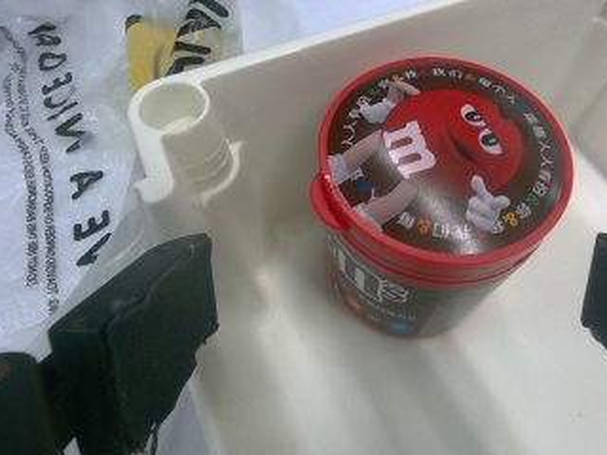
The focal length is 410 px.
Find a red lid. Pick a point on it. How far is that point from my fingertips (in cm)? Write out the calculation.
Where the fingertips would meet: at (396, 250), depth: about 11.2 cm
Red lid: at (441, 192), depth: about 9.4 cm
Forward = object depth - fingertip depth = 9.4 - 11.2 = -1.8 cm
Right of the fingertips: about 0.9 cm
Down from the fingertips: about -1.4 cm
Straight-line distance = sqrt(forward^2 + right^2 + down^2) = sqrt((-1.8)^2 + 0.9^2 + (-1.4)^2) = 2.5 cm
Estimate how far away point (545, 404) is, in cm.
14.5
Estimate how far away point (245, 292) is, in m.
0.14
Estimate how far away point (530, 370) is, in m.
0.15
